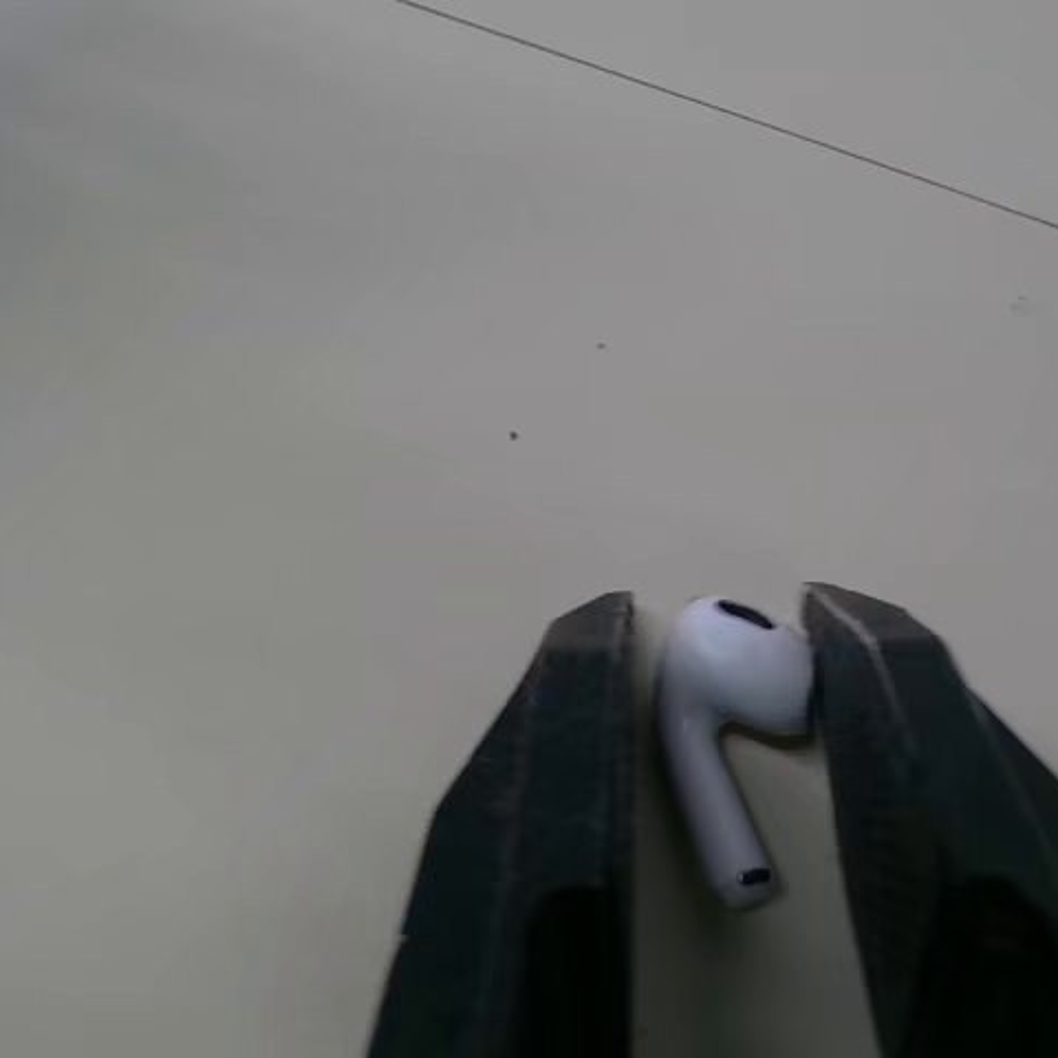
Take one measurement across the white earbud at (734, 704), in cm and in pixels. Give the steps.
Real size ≈ 3.1 cm
Opposite edges: (714, 891), (746, 604)
Apparent size = √((746 − 714)² + (891 − 604)²) = 289 px
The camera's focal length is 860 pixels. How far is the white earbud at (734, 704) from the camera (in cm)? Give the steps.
Distance = focal length × real size / apparent size = 860 × 3.1 / 289 = 9.2 cm
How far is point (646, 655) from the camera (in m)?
0.097
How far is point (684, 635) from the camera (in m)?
0.094
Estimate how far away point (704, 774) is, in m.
0.090
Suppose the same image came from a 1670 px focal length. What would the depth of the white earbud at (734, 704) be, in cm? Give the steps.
Distance = focal length × real size / apparent size = 1670 × 3.1 / 289 = 17.9 cm
